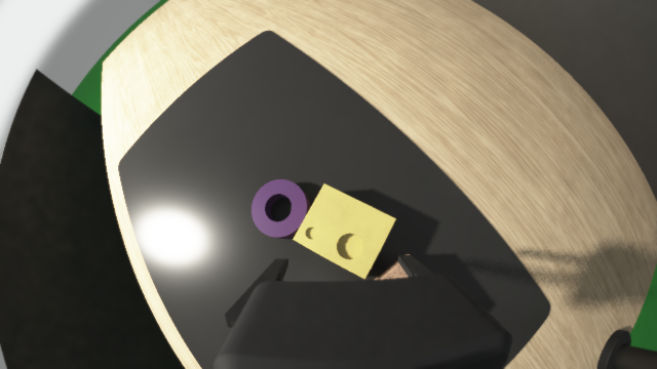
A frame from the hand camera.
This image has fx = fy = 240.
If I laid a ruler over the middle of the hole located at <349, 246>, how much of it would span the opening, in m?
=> About 0.025 m
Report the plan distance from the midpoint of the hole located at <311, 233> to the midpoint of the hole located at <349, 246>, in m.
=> About 0.040 m
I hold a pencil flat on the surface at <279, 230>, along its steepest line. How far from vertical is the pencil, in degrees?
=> About 90 deg
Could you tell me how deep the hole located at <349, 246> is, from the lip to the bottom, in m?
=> About 0.006 m
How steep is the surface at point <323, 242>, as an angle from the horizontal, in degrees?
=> About 0 deg
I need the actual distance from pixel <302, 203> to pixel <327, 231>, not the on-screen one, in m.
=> About 0.048 m
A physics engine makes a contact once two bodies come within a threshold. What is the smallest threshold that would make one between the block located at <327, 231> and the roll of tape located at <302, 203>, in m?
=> About 0.005 m
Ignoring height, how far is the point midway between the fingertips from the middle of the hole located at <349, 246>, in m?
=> About 0.013 m
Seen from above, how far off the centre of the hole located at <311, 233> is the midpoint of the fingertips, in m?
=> About 0.046 m
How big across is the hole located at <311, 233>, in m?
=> About 0.012 m
